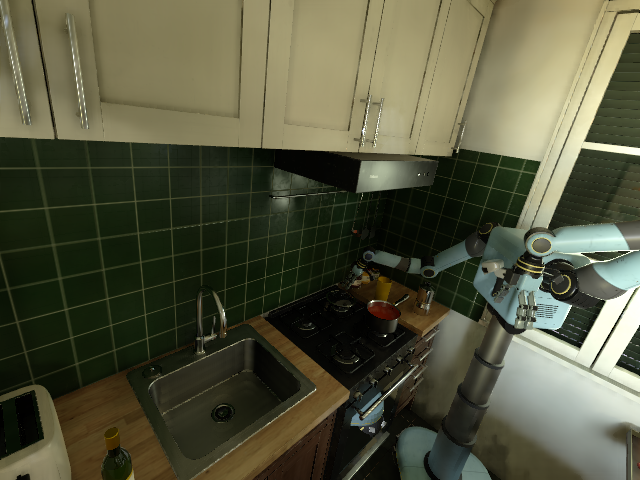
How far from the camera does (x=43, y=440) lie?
73.4 centimetres

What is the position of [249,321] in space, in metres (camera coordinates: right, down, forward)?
(-0.355, 0.410, 1.549)

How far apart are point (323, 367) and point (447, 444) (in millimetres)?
763

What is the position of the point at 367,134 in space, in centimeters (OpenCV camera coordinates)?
(17.8, -39.5, 115.1)

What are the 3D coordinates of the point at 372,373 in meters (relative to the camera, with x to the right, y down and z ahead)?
(0.235, 0.599, 1.379)

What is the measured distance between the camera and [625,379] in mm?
1402

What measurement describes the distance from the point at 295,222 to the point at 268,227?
168mm

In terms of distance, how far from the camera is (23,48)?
479 mm

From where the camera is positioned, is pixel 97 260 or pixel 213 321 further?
pixel 213 321

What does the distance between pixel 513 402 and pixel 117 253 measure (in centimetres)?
212.0

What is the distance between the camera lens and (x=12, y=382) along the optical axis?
36.65 inches

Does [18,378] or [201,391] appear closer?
[18,378]

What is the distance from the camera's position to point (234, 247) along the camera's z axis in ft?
4.404

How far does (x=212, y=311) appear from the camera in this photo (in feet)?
4.522

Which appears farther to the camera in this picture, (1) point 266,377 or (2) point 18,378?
(1) point 266,377

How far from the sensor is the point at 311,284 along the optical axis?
6.025ft

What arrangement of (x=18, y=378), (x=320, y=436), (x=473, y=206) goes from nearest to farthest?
(x=18, y=378) < (x=320, y=436) < (x=473, y=206)

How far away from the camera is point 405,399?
6.860 feet

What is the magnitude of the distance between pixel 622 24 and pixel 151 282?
2.088 m

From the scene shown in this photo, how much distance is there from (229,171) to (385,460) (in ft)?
6.344

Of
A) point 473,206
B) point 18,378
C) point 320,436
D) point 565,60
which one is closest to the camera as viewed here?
point 18,378

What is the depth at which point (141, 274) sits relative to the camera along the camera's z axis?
1095 mm

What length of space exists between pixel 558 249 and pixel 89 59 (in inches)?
42.45
